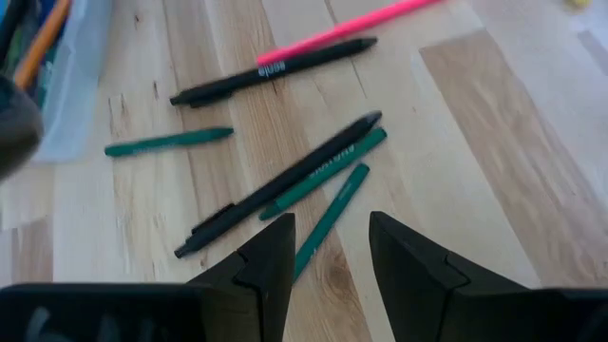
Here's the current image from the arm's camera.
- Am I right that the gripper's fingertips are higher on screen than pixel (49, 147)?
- Nope.
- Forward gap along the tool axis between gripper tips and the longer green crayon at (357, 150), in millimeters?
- 77mm.
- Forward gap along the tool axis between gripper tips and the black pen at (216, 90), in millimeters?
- 117mm.
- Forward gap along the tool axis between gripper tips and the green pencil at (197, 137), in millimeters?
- 98mm.
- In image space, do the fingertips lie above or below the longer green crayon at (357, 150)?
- Below.
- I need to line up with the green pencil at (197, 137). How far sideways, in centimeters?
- Left 8.1cm.
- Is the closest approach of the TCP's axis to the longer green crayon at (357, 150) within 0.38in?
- Nope.
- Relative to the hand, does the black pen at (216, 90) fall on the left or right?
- Left.
